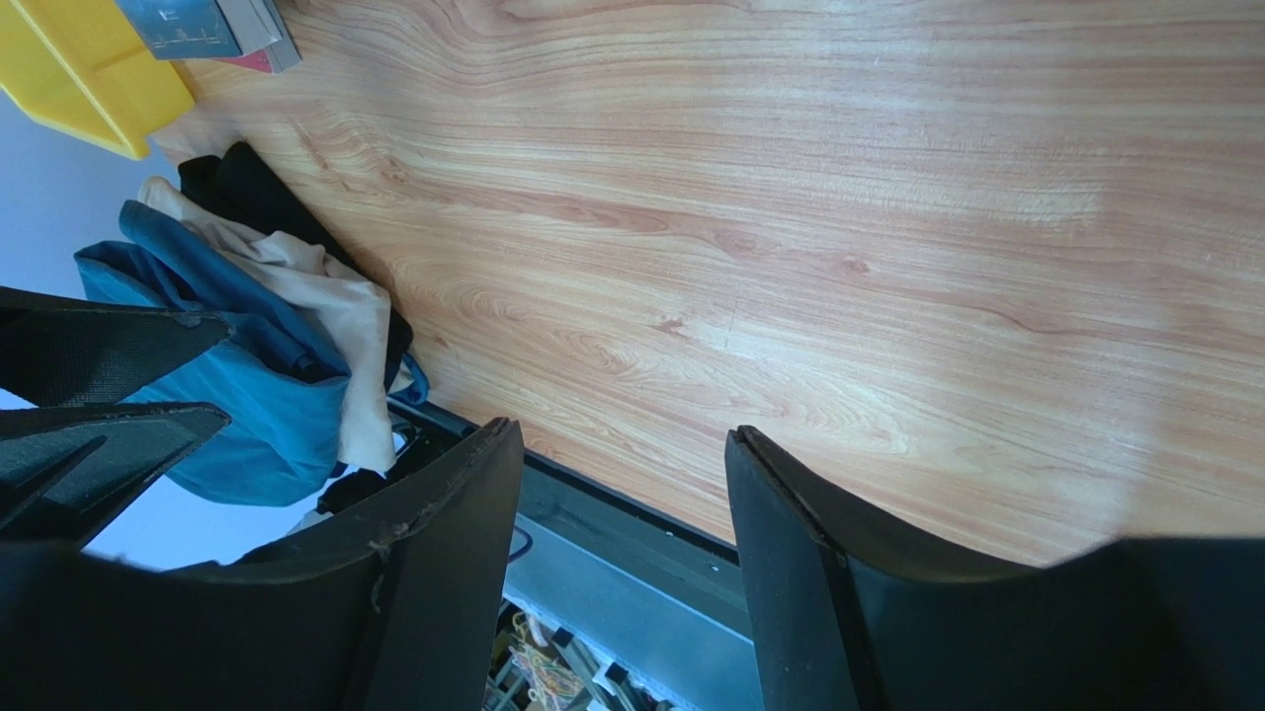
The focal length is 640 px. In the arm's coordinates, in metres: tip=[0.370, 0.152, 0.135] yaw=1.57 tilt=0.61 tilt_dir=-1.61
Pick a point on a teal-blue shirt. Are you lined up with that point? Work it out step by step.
Teal-blue shirt: at (252, 393)
Where the gripper would land if lowered vertically: (830, 178)
Offset right in the image ≈ -0.344 m
Offset up in the image ≈ -0.245 m
Image right, in the arm's axes = (cos(yaw), sin(yaw)) = (cos(1.57), sin(1.57)) = (0.001, 1.000)
Image up, in the arm's axes = (-sin(yaw), cos(yaw)) = (-1.000, 0.001)
Move = offset right × image right + offset up × image up = -0.344 × (0.001, 1.000) + (-0.245) × (-1.000, 0.001) = (0.245, -0.344) m
Target = tip + move = (0.370, 0.152) + (0.245, -0.344) = (0.615, -0.192) m
Distance to move = √(0.245² + (-0.344)²) = 0.422 m
Lined up (within 0.02 m)? 0.422 ≥ 0.02, so no
